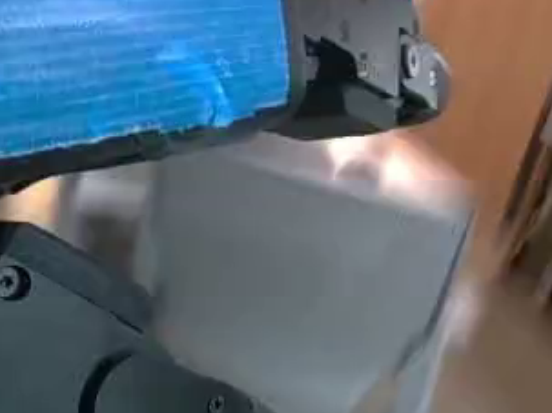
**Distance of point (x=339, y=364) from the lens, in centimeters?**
roughly 104.8 cm

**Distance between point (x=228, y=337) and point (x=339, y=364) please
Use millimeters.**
roughly 171 mm

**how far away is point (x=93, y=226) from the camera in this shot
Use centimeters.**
roughly 122.2 cm

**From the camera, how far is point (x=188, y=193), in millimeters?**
roughly 1009 mm

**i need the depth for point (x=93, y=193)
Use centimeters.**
roughly 117.8 cm

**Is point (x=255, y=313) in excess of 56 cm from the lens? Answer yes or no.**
yes

